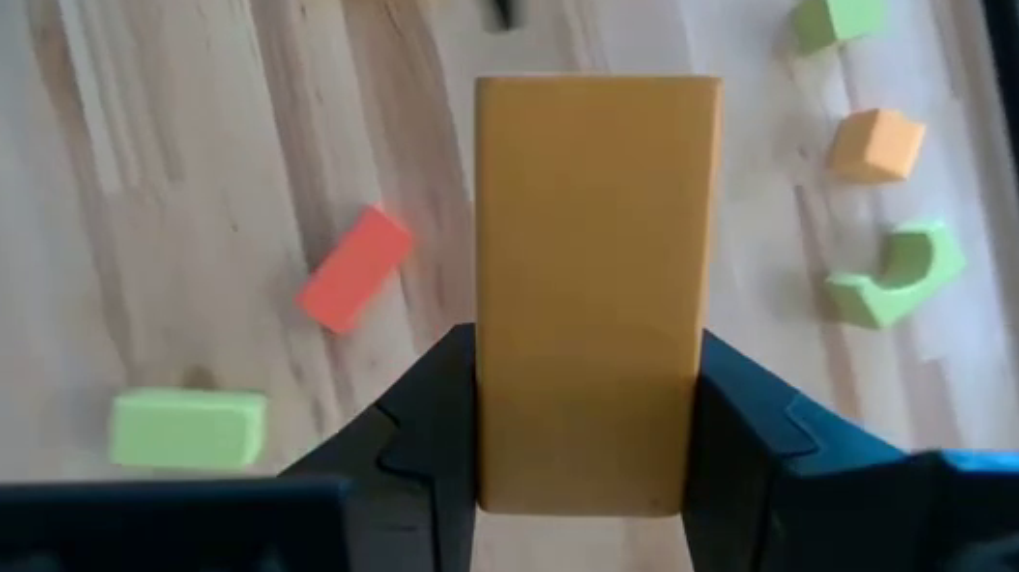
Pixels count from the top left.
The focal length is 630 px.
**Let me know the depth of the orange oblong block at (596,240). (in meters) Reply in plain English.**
The z-distance from the camera to the orange oblong block at (596,240) is 0.078 meters.

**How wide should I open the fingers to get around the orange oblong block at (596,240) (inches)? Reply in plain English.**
In reality, the orange oblong block at (596,240) is 1.1 inches wide.

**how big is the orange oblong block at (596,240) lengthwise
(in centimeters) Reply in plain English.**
The real-world length of the orange oblong block at (596,240) comes to approximately 5.9 centimeters.

